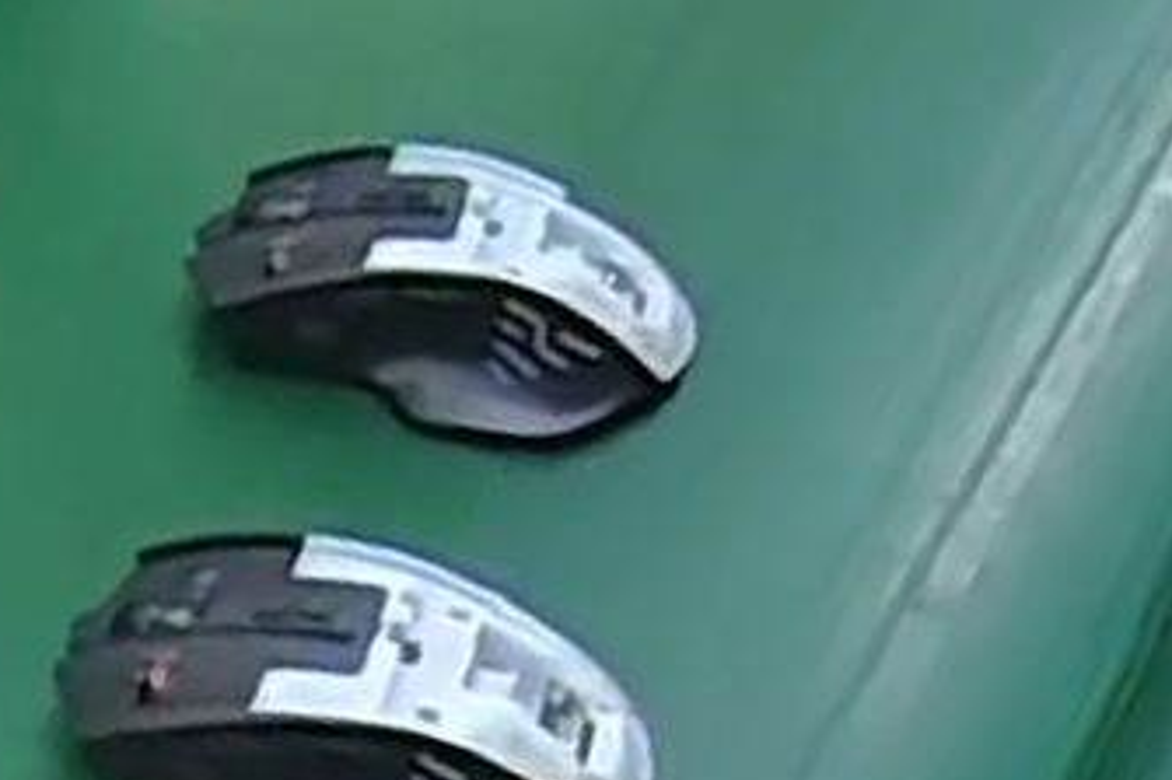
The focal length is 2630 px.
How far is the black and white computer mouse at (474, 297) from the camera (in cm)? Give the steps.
Endpoints: (217, 210), (685, 377)
True size ≈ 11.6 cm
Size in pixels = sqrt((685 - 217)^2 + (377 - 210)^2) = 497 px
Depth = focal length * true size / size in pixels = 2630 * 11.6 / 497 = 61.4 cm
